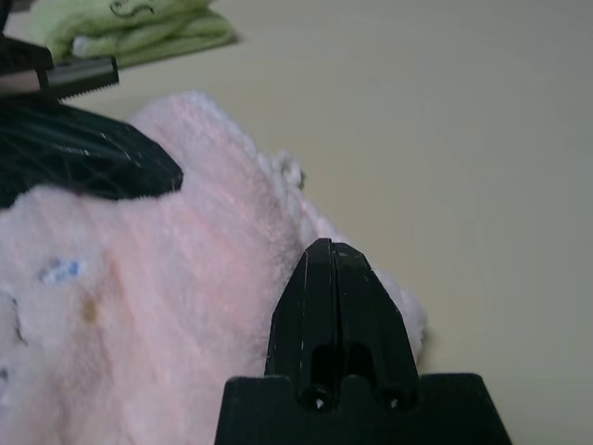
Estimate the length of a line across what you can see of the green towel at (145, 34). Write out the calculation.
Actual size ≈ 18.8 cm
Edge pixels: (30, 34), (236, 34)
Size in pixels = 236 − 30 = 206 px
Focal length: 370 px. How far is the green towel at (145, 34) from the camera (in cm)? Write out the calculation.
Depth = focal length × actual size / size in pixels = 370 × 18.8 / 206 = 33.8 cm
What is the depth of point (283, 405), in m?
0.059
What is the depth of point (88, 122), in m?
0.157
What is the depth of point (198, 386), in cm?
9.2
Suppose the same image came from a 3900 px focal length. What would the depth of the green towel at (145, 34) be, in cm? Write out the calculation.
Depth = focal length × actual size / size in pixels = 3900 × 18.8 / 206 = 355.9 cm
